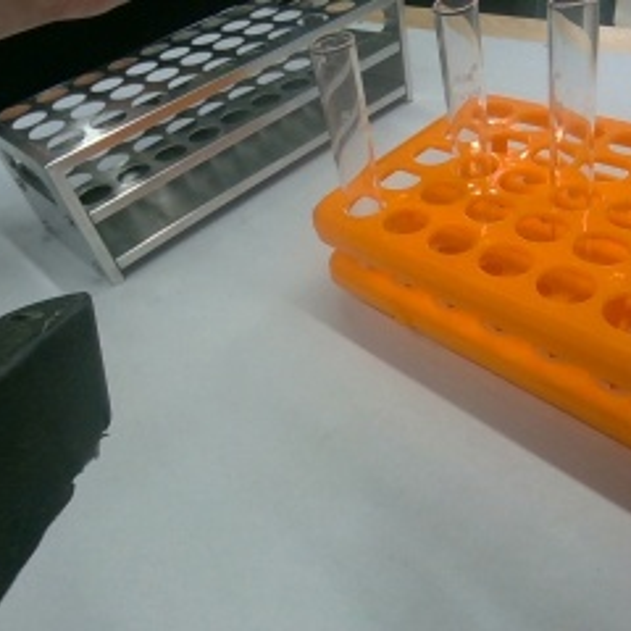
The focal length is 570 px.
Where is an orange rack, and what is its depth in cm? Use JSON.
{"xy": [545, 287], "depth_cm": 18.7}
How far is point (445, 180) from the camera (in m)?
0.24
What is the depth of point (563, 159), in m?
0.21
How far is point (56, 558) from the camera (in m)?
0.20
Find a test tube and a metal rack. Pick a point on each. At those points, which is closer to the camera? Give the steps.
Test tube: pixel (566, 95), depth ≈ 18.9 cm
Metal rack: pixel (156, 138), depth ≈ 30.4 cm
Depths: 18.9 < 30.4
Answer: test tube
